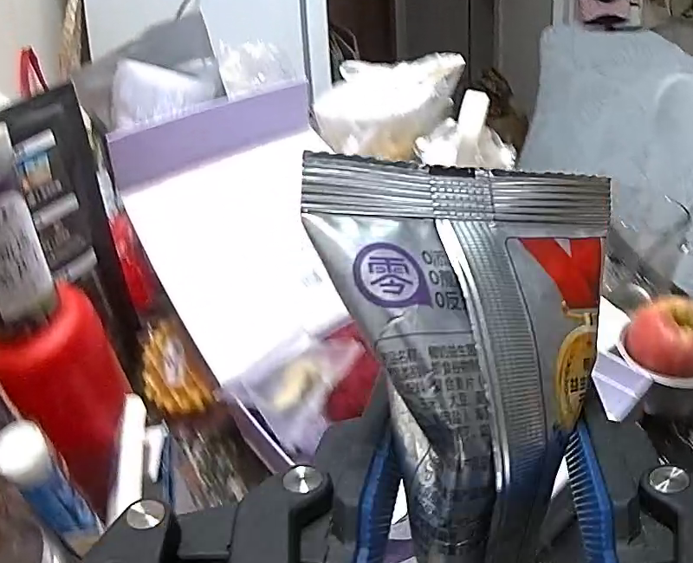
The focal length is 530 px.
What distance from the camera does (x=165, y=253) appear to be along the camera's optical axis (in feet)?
1.447

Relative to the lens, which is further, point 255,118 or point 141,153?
point 255,118

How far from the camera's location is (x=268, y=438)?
0.337 meters

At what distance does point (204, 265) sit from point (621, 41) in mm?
884

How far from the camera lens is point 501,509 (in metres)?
0.084

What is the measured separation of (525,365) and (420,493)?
28mm

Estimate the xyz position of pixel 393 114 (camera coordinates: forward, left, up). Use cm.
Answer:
(54.5, -4.6, 17.6)

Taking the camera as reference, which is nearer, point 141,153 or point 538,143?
point 141,153

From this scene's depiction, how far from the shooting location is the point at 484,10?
107.20 inches

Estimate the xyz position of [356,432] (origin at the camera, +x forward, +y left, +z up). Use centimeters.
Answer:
(9.3, -0.1, -2.7)

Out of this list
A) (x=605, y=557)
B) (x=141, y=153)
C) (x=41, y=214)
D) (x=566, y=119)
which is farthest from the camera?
(x=566, y=119)

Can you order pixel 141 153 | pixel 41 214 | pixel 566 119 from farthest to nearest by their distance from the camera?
pixel 566 119 → pixel 141 153 → pixel 41 214

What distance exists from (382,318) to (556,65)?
42.46 inches

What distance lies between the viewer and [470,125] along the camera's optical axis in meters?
0.432

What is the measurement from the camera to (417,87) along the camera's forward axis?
0.565m

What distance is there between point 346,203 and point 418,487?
0.048 m

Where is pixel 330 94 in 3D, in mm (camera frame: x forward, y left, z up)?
(578, 24, 209)

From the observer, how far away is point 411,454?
8.3 cm

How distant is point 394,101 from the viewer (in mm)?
554

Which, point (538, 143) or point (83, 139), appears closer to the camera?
point (83, 139)

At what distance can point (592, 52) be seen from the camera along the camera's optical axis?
2.938ft

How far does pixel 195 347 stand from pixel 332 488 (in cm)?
34.4

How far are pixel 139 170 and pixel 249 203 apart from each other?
0.115m
